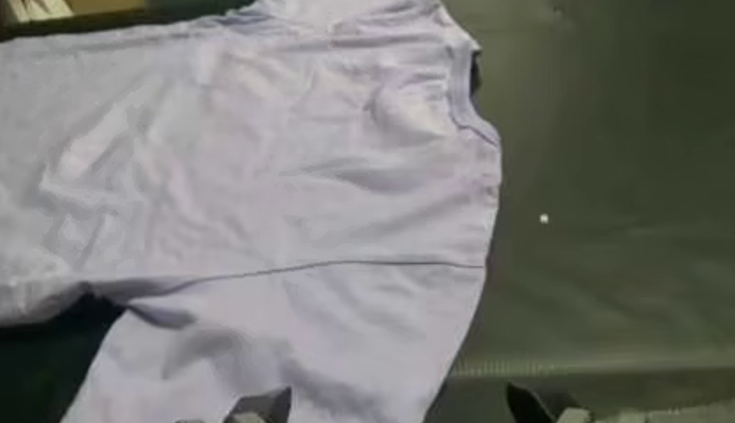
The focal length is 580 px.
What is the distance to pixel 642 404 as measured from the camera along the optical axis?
245 millimetres

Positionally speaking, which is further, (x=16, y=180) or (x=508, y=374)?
(x=16, y=180)

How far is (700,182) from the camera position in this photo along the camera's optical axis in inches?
13.89

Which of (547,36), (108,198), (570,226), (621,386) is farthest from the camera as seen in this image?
(547,36)

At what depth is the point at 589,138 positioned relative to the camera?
15.67 inches

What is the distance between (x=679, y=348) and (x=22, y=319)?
343mm

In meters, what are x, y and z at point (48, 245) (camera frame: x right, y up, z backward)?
(-0.199, -0.022, -0.362)

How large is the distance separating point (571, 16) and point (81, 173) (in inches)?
17.04

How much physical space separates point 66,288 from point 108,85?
256mm

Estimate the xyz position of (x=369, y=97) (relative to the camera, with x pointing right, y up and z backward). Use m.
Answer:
(0.001, 0.088, -0.464)

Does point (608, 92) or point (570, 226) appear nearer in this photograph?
point (570, 226)

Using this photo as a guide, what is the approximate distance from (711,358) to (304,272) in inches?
8.17

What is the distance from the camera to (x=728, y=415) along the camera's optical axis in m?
0.24

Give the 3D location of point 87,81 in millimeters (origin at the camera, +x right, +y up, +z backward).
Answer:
(-252, 115, -533)

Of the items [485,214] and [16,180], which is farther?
[16,180]

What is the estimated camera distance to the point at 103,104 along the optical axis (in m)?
0.50

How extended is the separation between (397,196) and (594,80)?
199 mm

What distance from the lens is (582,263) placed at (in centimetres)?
31.1

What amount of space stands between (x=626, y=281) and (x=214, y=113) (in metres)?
0.33

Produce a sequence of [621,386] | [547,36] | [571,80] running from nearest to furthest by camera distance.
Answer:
[621,386] < [571,80] < [547,36]

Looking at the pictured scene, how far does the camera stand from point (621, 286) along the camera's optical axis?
0.975 ft

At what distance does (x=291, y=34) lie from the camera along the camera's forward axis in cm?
56.2

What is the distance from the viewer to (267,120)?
1.485 ft
